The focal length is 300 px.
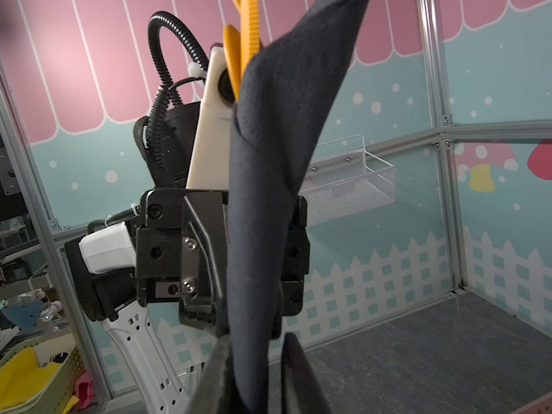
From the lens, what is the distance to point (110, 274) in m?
0.428

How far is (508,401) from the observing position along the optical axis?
1.914ft

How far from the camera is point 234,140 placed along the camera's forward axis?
71mm

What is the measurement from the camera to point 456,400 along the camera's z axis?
0.604 meters

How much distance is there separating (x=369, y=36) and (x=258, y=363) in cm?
85.0

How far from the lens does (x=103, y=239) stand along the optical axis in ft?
1.314

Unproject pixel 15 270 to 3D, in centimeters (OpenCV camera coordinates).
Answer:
(-68.7, 15.5, 76.5)

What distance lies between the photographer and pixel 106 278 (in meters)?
0.429

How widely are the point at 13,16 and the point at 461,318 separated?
1.210m

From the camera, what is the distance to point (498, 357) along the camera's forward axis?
669 millimetres

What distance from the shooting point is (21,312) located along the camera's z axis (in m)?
1.084

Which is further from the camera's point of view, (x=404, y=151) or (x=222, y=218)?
(x=404, y=151)

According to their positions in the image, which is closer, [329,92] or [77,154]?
[329,92]

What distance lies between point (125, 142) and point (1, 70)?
279mm

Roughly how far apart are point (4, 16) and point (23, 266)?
0.578 m

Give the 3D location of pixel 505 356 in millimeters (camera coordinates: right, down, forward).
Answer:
(464, 283, 666)

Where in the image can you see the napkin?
(269, 206)

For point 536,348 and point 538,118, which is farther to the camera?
point 536,348
